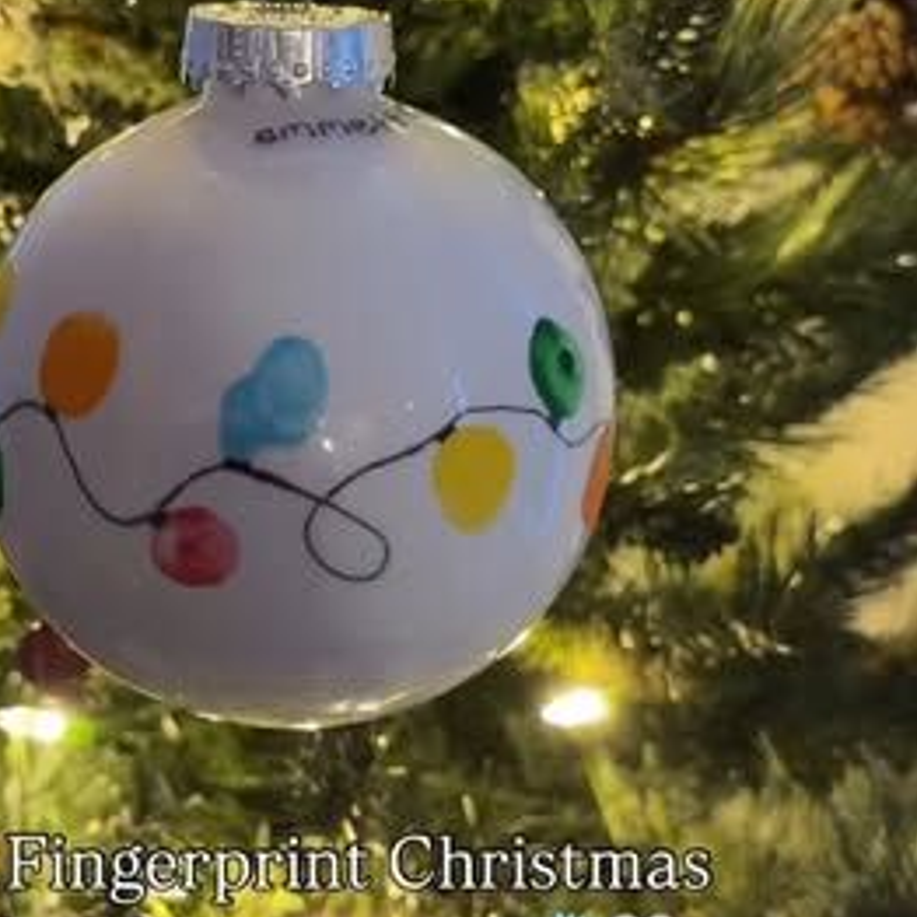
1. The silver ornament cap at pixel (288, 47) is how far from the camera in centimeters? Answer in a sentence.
Measured from the camera, the silver ornament cap at pixel (288, 47) is 44.4 cm away.
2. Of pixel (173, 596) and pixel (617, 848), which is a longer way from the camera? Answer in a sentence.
Of the pair pixel (173, 596) and pixel (617, 848), the one farther out is pixel (617, 848).
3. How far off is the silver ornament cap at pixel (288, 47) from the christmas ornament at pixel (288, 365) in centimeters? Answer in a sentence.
The segment joining the christmas ornament at pixel (288, 365) and the silver ornament cap at pixel (288, 47) has a length of 4.8 cm.
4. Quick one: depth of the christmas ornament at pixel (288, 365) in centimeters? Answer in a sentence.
The christmas ornament at pixel (288, 365) is at a depth of 42.0 cm.
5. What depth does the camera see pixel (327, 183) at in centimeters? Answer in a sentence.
The estimated depth of pixel (327, 183) from the camera is 43.1 cm.
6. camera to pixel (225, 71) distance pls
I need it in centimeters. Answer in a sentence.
The depth of pixel (225, 71) is 44.8 cm.
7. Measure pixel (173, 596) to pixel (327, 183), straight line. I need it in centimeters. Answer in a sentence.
distance from pixel (173, 596) to pixel (327, 183) is roughly 5.6 cm
